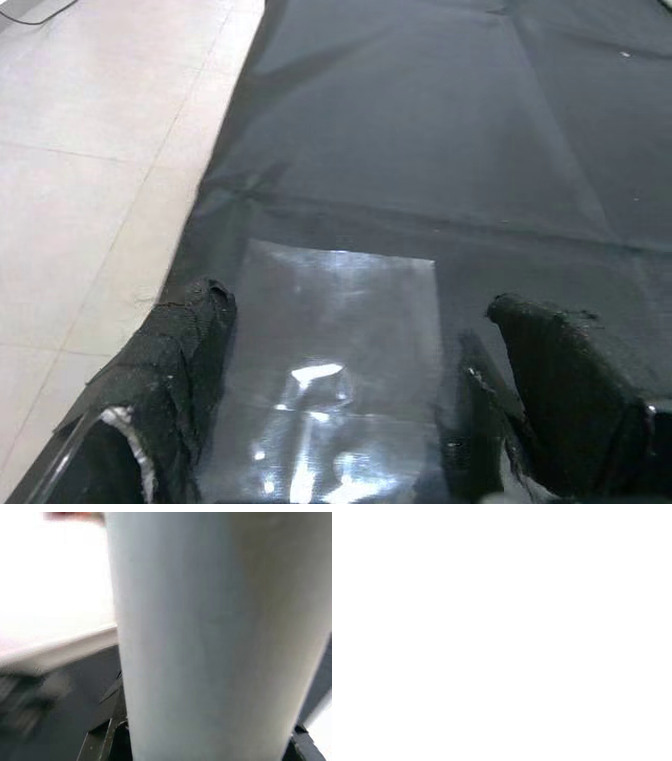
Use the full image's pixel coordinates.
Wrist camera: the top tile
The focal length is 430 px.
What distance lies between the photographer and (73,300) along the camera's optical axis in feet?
2.667

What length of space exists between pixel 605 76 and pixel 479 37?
8.4 centimetres

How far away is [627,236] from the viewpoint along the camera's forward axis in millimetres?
163

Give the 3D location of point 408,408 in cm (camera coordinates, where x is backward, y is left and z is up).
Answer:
(-10.7, -1.7, -3.9)

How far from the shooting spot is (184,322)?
7.7 centimetres

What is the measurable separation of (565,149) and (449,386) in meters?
0.144

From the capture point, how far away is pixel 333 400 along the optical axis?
0.106 metres

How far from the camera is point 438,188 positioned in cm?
16.9

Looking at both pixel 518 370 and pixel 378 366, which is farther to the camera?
pixel 378 366

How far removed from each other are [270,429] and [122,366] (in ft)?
0.150

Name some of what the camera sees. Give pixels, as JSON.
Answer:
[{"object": "clear plastic bag", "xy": [325, 368]}]

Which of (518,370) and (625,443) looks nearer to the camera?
(625,443)

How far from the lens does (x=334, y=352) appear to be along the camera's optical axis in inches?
4.54

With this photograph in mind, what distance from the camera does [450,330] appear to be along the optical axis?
122 mm

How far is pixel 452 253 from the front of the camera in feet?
0.476

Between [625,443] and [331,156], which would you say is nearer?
[625,443]

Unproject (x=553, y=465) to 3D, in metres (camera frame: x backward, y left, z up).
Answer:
(-0.076, -0.038, -0.038)
